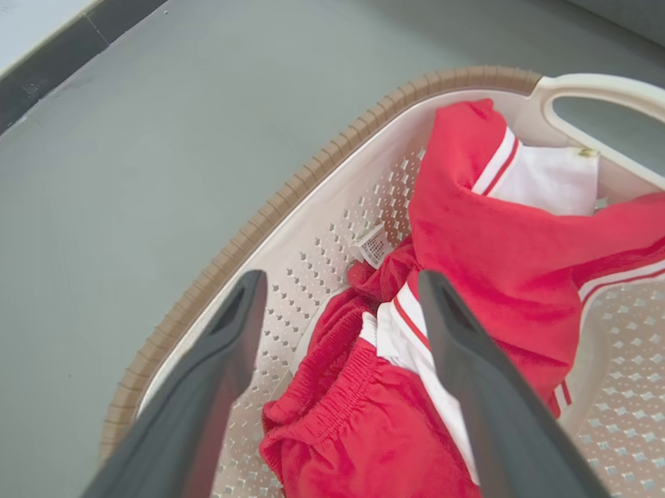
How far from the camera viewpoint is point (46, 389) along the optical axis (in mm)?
347

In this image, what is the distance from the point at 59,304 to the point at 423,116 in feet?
1.253

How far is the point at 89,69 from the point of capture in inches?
19.23

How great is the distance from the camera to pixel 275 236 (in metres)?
0.197

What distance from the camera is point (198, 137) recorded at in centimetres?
42.2

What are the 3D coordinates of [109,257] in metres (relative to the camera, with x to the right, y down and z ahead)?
(-0.223, 0.008, 0.386)

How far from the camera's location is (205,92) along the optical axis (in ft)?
1.455

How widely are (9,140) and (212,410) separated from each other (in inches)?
22.33

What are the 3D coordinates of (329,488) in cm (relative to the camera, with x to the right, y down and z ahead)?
(-0.2, 13.9, 21.4)

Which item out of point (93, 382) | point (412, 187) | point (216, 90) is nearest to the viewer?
point (412, 187)

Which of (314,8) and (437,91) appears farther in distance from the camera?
(314,8)

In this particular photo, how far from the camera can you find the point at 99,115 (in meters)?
0.457

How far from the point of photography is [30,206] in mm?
425

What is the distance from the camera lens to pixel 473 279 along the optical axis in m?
0.204

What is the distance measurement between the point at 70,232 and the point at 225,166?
0.582 feet

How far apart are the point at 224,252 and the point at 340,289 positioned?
12.9 centimetres

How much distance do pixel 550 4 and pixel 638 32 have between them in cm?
11.2

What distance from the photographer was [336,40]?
44.3cm

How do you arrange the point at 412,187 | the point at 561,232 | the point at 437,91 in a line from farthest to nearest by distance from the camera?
the point at 412,187 → the point at 437,91 → the point at 561,232

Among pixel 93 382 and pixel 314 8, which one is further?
pixel 314 8

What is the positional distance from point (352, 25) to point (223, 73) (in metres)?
0.163

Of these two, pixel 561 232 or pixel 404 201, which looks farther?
pixel 404 201

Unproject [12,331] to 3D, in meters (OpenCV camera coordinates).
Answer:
(-0.315, 0.081, 0.374)
